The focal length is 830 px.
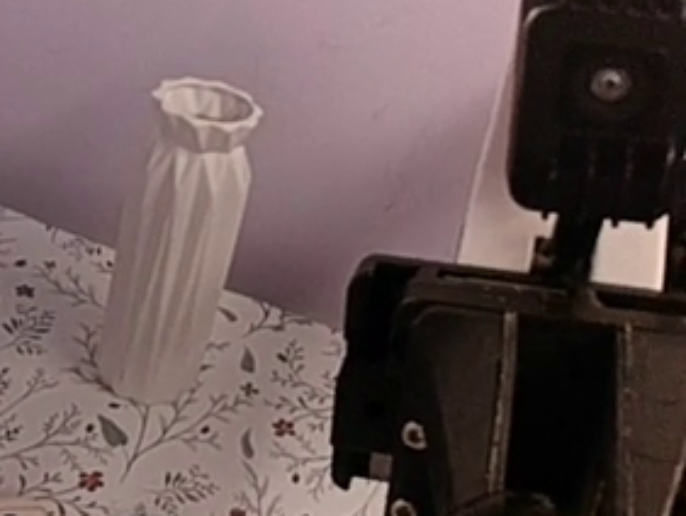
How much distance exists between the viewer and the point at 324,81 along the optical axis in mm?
702

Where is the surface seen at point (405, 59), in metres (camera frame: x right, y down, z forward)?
(0.054, -0.164, 0.681)

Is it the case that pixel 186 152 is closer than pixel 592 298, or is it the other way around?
pixel 592 298

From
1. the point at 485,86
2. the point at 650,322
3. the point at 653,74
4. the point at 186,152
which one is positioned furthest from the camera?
the point at 485,86

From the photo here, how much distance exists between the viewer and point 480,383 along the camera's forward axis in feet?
0.534

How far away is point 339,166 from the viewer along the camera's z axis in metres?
0.740

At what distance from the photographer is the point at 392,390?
19.8 centimetres

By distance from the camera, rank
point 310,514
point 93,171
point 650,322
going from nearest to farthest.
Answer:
point 650,322 < point 310,514 < point 93,171

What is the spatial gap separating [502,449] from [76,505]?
441mm

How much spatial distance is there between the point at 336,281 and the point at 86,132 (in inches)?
11.08

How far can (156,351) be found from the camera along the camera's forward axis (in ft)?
1.919

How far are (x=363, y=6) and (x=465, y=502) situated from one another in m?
0.587

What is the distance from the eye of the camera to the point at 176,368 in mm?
603

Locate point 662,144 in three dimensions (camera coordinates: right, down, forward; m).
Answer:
(0.063, -0.021, 0.153)

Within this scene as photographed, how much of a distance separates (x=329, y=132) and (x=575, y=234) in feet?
1.826

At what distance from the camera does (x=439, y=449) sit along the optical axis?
15.3 cm

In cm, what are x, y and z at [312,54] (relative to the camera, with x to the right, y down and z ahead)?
(-2.4, -17.2, 69.1)

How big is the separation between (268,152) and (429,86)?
15.9 centimetres

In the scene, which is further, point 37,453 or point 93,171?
point 93,171

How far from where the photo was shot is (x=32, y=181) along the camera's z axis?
80.2 centimetres

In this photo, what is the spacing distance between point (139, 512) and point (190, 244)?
18.5 cm

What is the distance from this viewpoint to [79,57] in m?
0.725
